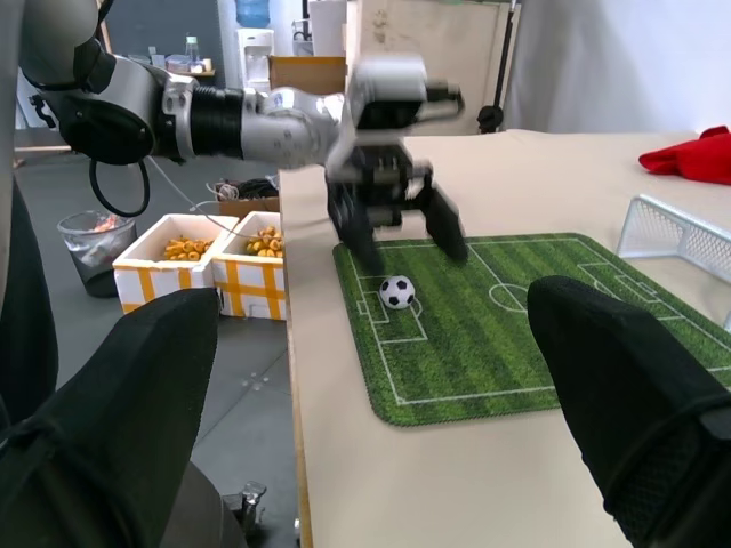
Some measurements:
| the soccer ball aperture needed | 2.2 cm. |
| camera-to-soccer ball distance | 28.8 cm. |
